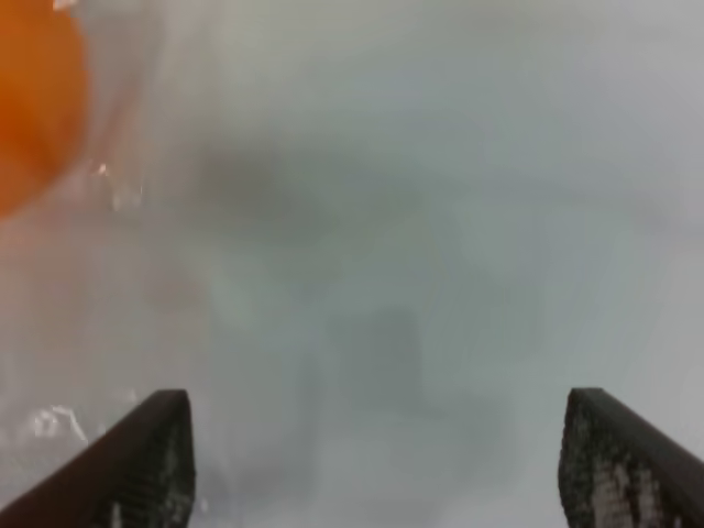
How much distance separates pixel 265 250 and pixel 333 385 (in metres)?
0.048

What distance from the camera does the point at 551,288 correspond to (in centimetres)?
21.1

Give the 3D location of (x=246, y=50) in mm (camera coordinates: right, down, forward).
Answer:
(-37, -74, 232)

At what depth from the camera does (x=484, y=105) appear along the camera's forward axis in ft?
0.748

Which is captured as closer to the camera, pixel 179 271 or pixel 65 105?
pixel 65 105

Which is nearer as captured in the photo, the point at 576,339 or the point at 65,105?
the point at 65,105

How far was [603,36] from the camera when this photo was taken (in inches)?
9.29

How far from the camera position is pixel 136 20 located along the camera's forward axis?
233 mm

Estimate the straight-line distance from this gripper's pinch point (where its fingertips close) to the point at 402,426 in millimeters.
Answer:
82

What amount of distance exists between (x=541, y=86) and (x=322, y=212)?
0.087 meters

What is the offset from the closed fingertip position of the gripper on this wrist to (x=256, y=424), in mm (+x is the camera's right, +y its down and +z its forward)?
(-31, 17, 78)

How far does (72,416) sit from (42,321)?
3.0 cm

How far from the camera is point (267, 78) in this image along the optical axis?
0.229m

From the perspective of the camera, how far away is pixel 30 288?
0.675ft

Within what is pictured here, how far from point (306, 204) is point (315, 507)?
92 mm

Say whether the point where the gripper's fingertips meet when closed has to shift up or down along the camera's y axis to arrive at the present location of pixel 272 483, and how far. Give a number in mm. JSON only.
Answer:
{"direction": "down", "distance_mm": 33}

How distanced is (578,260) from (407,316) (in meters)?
0.058

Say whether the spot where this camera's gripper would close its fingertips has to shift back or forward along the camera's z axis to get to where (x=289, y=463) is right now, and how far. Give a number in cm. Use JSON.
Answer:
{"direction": "forward", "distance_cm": 7.5}

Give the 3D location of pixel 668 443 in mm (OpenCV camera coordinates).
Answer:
(44, 25, 96)

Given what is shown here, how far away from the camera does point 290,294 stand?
209 millimetres

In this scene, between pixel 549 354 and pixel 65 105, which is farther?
pixel 549 354

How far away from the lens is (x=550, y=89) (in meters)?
0.230

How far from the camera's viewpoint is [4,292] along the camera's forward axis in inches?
8.07

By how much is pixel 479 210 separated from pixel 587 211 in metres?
0.035

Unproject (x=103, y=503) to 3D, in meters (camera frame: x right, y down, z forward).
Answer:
(-0.031, 0.030, 0.084)
